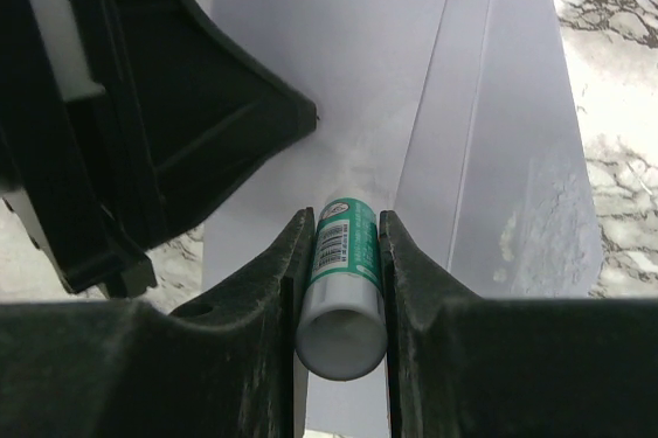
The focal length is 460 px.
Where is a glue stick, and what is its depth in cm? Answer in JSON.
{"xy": [341, 335], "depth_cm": 9.4}
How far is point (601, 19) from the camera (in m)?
0.18
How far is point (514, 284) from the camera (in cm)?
20.0
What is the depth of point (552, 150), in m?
0.19
